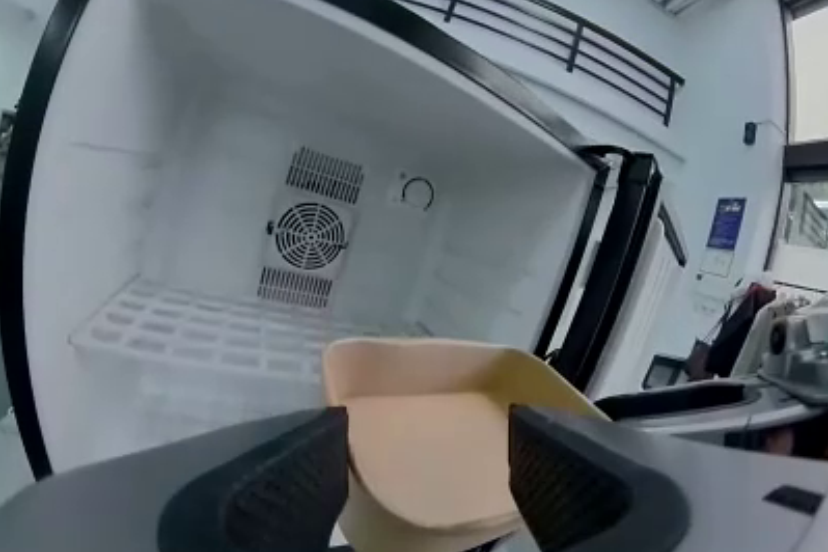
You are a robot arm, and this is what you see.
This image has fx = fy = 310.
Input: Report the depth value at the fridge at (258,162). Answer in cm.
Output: approximately 31.6cm
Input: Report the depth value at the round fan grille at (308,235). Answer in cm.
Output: approximately 35.0cm
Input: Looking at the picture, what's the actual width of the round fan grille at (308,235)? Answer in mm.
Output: approximately 78mm
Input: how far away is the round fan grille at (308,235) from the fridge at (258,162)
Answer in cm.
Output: approximately 10.0cm
